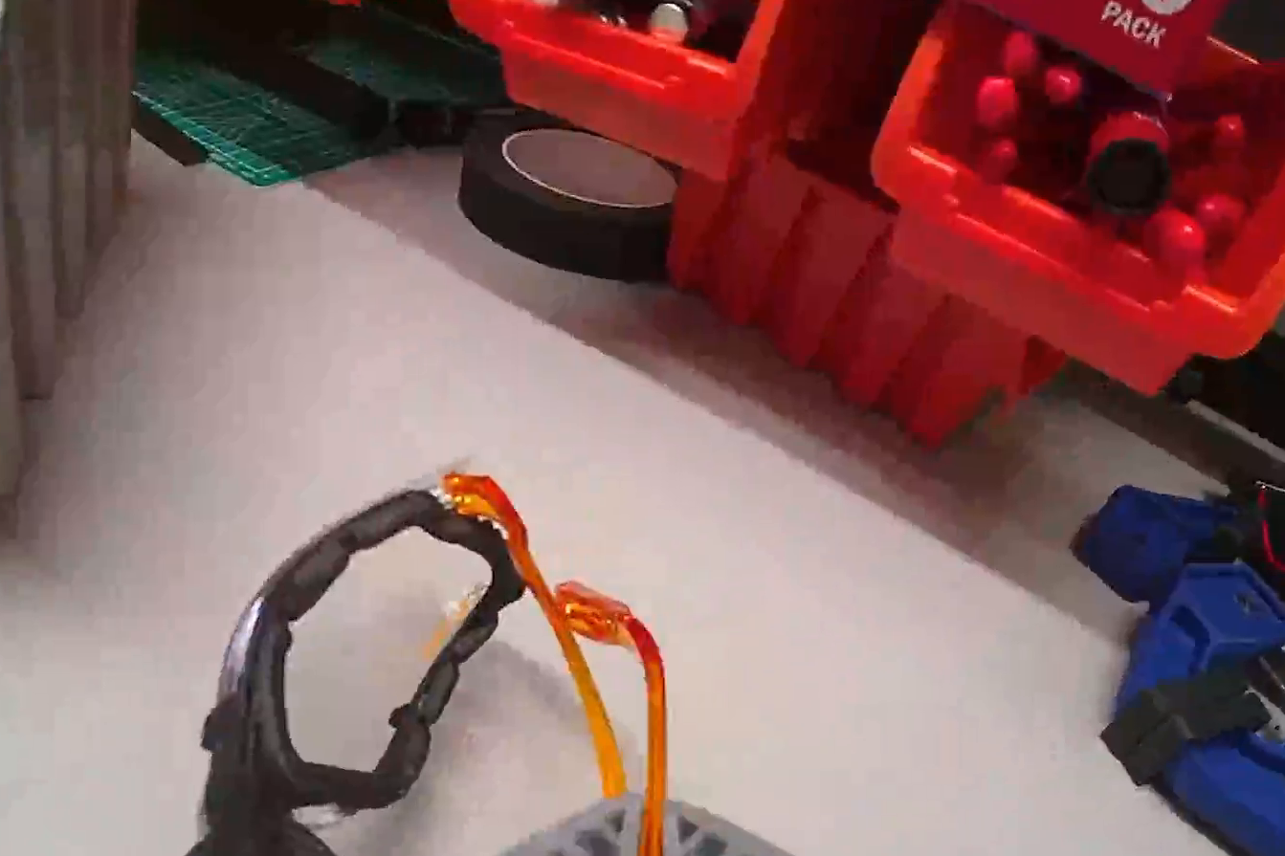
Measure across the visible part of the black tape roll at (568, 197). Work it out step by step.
Physical size: about 9.3 cm
Edge pixels: (463, 159), (669, 236)
Size in the image = sqrt((669 - 463)^2 + (236 - 159)^2) = 220 px
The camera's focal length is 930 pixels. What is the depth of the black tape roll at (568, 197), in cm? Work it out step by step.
Depth = focal length * physical size / size in the image = 930 * 9.3 / 220 = 39.3 cm
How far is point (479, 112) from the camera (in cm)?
44.2
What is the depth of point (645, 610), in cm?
25.1
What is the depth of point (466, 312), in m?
0.337
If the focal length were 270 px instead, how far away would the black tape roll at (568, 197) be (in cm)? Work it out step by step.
Depth = focal length * physical size / size in the image = 270 * 9.3 / 220 = 11.4 cm
